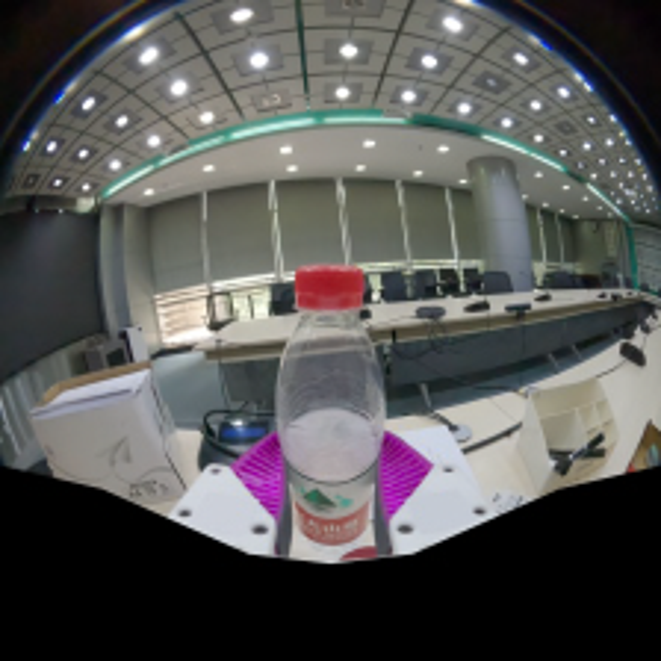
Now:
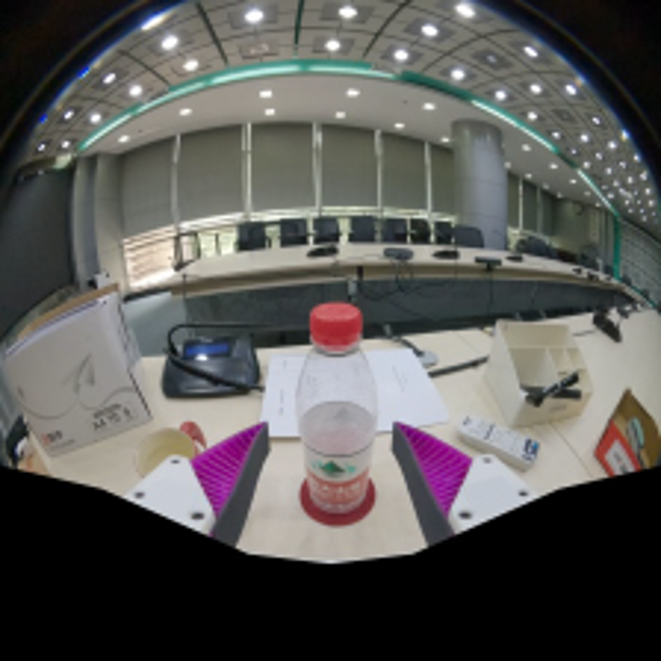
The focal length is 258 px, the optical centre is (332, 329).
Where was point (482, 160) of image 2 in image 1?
[501, 198]
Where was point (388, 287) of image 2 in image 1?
[421, 346]
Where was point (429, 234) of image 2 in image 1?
[458, 284]
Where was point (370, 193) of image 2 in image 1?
[397, 246]
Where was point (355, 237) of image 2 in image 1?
[387, 294]
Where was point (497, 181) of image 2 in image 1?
[517, 217]
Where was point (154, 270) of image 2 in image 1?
[188, 327]
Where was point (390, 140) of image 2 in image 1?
[411, 189]
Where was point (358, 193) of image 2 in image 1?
[386, 247]
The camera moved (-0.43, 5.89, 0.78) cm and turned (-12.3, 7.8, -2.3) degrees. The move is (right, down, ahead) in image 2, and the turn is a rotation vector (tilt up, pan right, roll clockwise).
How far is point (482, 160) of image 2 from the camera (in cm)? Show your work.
Match in image 1: (501, 198)
Lens distortion: too large to triangulate
Depth by eye ≈ 293.4 cm
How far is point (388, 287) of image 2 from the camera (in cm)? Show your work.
Match in image 1: (421, 346)
Lens distortion: small
Corrected for the turn = (421, 346) rotated by (12.3, -7.8, 2.3) degrees = (384, 293)
Parallax in y = 293 − 287 = 6 px, too small to triangulate
Depth by eye ≈ 189.4 cm
